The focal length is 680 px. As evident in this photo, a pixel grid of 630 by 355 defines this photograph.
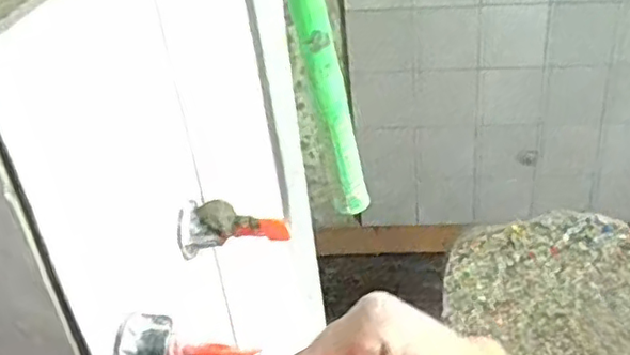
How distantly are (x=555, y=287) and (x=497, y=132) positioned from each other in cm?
55.9

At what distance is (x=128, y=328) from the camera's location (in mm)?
303

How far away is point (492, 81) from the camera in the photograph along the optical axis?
1.581m

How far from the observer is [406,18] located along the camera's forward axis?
1549 mm

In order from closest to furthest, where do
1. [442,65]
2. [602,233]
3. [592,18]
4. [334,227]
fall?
[602,233] < [592,18] < [442,65] < [334,227]

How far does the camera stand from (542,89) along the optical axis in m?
1.544

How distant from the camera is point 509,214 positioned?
173.1cm

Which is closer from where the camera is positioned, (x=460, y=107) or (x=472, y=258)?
(x=472, y=258)

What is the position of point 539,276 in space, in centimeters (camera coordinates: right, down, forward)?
(39.6, 17.4, 117.0)

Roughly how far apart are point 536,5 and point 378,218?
2.271 feet

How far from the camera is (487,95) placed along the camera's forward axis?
1.600m

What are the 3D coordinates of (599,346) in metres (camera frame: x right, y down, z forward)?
(0.519, 0.309, 1.203)

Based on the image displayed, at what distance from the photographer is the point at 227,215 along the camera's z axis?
37.0 cm

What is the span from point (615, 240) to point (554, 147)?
53.1 cm

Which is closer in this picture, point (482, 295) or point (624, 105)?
point (482, 295)

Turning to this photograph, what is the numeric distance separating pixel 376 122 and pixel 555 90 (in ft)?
1.449

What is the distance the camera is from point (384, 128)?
170.9 cm

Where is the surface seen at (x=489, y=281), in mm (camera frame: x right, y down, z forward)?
(305, 182, 1168)

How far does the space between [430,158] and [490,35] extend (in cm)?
35.2

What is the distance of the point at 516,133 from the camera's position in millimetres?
1625

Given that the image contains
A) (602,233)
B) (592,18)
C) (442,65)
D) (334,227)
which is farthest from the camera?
(334,227)

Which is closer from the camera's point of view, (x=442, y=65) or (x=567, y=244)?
(x=567, y=244)

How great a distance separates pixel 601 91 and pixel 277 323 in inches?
45.57
